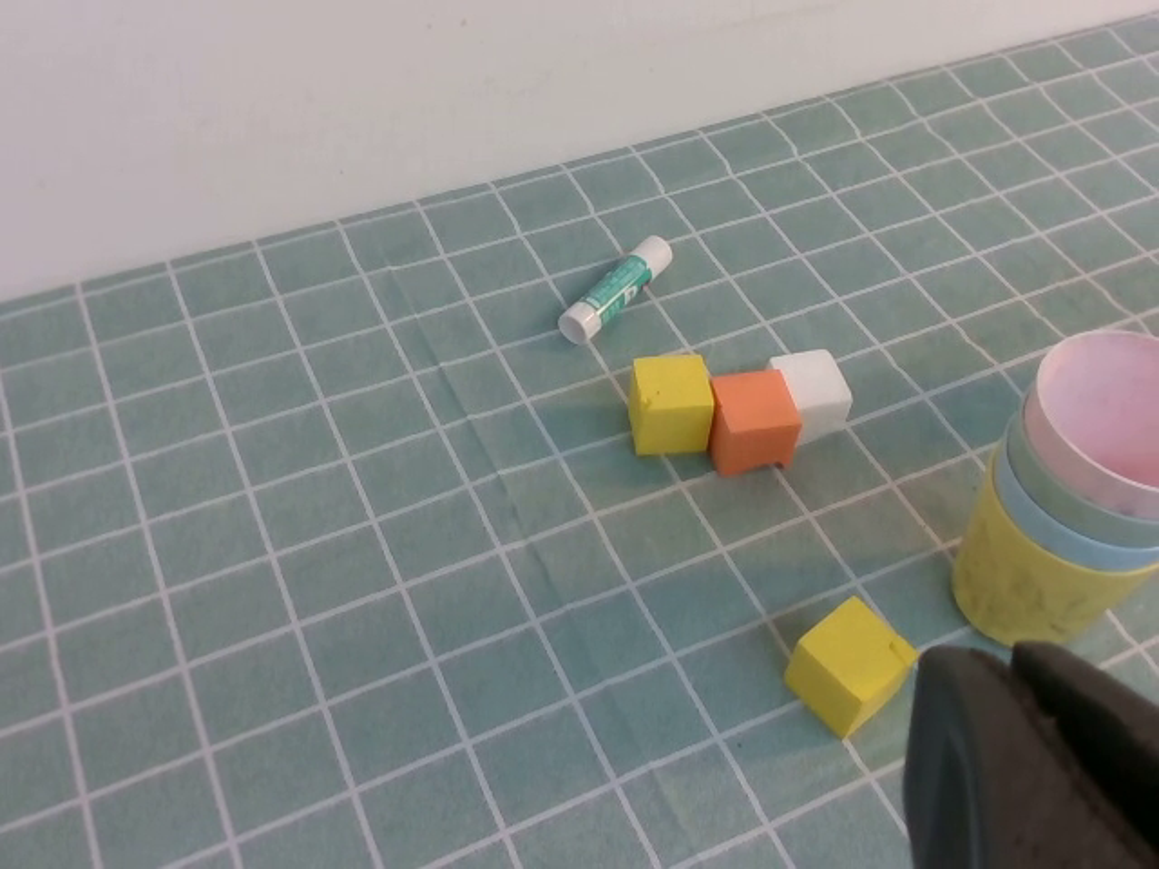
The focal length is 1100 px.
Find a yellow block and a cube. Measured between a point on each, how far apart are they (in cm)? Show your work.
Yellow block: at (852, 661), depth ≈ 43.5 cm
Cube: at (819, 388), depth ≈ 53.2 cm
Gap in the image plane ≈ 11.3 cm
Depth gap = 53.2 - 43.5 = 9.7 cm
Total distance = √(gap in the image plane² + depth gap²) = √(11.3² + 9.7²) = 14.9 cm
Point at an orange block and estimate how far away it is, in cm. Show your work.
Position in the image: (757, 420)
Edge pixels: (746, 374), (759, 465)
Apparent size = √((759 - 746)² + (465 - 374)²) = 92 px
Actual size ≈ 4.4 cm
Depth = focal length × actual size / apparent size = 1100 × 4.4 / 92 = 52.6 cm
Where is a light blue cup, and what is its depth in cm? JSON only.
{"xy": [1047, 533], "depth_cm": 41.2}
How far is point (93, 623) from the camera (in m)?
0.468
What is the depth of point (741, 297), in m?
0.614
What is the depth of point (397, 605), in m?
0.480
